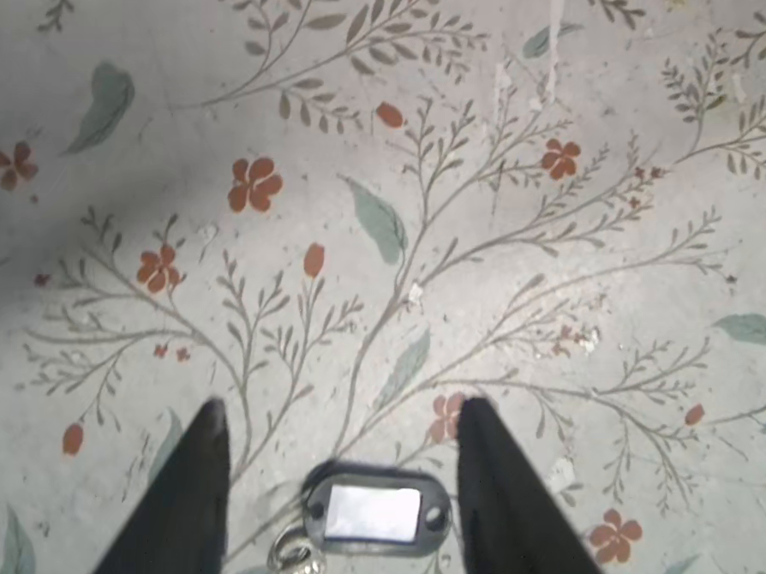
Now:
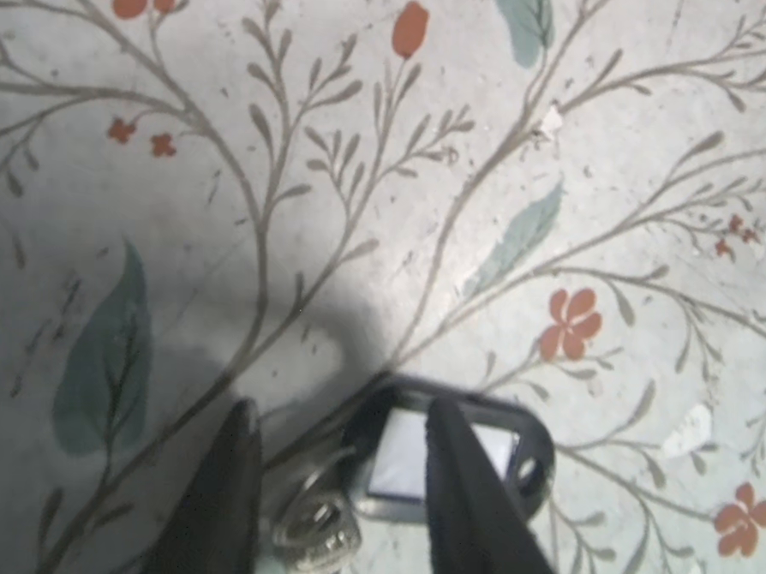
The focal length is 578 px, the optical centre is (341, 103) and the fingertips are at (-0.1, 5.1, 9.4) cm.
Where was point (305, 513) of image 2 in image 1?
[289, 552]
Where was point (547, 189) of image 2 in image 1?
[420, 335]
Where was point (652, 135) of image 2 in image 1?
[490, 286]
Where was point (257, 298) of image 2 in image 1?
[246, 429]
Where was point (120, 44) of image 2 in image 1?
[154, 306]
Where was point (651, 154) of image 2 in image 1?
[491, 298]
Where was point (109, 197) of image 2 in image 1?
[158, 387]
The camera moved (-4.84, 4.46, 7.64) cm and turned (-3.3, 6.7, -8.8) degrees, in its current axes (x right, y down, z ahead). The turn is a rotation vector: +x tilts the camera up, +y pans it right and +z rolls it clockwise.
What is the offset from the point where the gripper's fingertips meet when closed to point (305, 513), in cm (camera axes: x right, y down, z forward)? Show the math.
Match in image 1: (289, 552)
Lens distortion: small
Without the rotation = (289, 552) rotated by (3.3, -6.7, 8.8) degrees = (159, 493)
Disparity in x = 159 - 305 = -146 px
Pixels from centre = 159 - 341 = -182 px
Depth = (focal length * move right - pixels from centre * move ahead) / disparity = (578 * (-4.84) - (-182) * 7.64) / (-146) = (-2797.52 - (-1390.48)) / (-146) = -1407.04 / (-146) = 9.6 cm
Right of the camera: about -0.6 cm
Down from the camera: about 6.4 cm
Offset = (right, down, depth) - fingertips = (-0.6, 6.4, 9.6) - (-0.1, 5.1, 9.4) = (-0.5, 1.3, 0.2) cm
Would the fingertips close on that exact spot? maybe
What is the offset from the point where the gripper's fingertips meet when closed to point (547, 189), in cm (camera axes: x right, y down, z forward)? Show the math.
Match in image 1: (420, 335)
Lens distortion: small
Without the rotation = (420, 335) rotated by (3.3, -6.7, 8.8) degrees = (318, 300)
Disparity in x = 318 - 547 = -229 px
Pixels from centre = 318 - 341 = -23 px
Depth = (focal length * move right - pixels from centre * move ahead) / disparity = (578 * (-4.84) - (-23) * 7.64) / (-229) = (-2797.52 - (-175.72)) / (-229) = -2621.8 / (-229) = 11.4 cm
Right of the camera = (x - centre x) * depth / focal length = (547 - 341) * 11.4 / 578 = 4.1 cm
Down from the camera = (y - centre y) * depth / focal length = (189 - 103) * 11.4 / 578 = 1.7 cm
Offset = (right, down, depth) - fingertips = (4.1, 1.7, 11.4) - (-0.1, 5.1, 9.4) = (4.2, -3.4, 2.0) cm
Would the fingertips close on that exact spot? no
